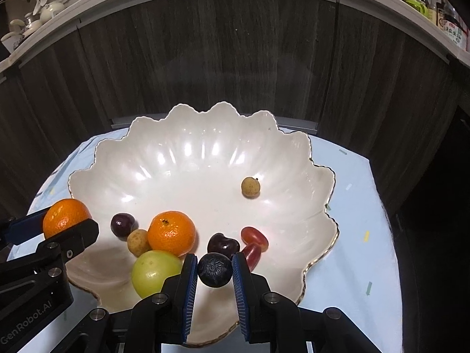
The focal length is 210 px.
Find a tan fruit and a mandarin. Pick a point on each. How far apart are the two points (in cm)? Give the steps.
Tan fruit: at (250, 186), depth ~ 23.3 cm
Mandarin: at (171, 232), depth ~ 18.3 cm
Difference across the image ~ 9.2 cm
Depth difference = 23.3 - 18.3 = 5.0 cm
Straight-line distance = sqrt(difference across the image**2 + depth difference**2) = sqrt(9.2**2 + 5.0**2) = 10.5 cm
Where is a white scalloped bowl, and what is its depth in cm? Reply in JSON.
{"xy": [198, 162], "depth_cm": 28.2}
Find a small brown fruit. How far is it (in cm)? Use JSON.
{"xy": [138, 241], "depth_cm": 19.4}
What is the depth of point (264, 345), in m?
0.149
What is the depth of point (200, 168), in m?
0.280
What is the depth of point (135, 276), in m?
0.155
